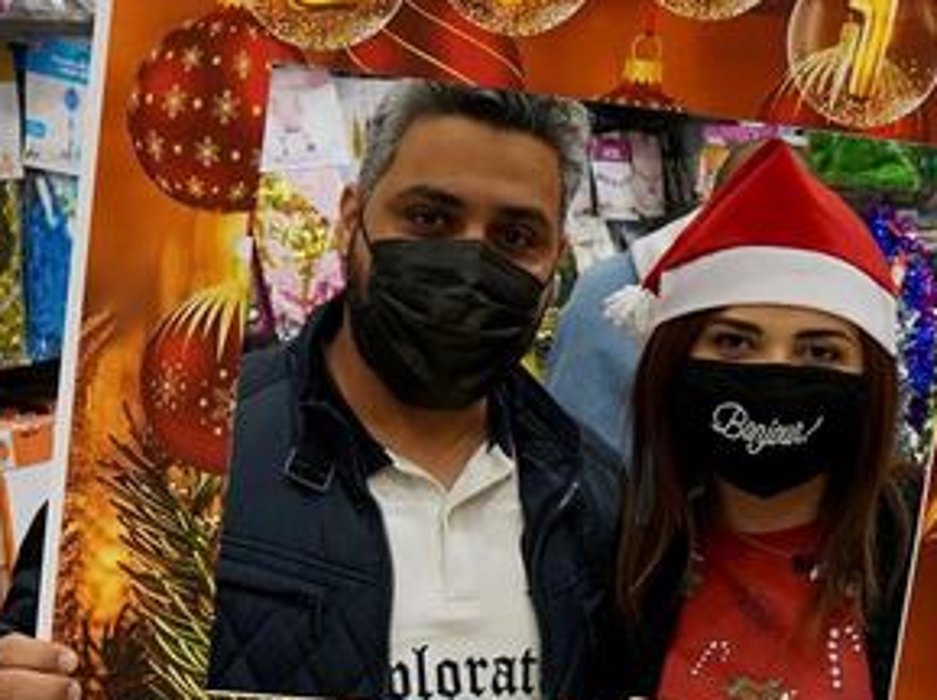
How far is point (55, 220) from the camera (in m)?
2.23
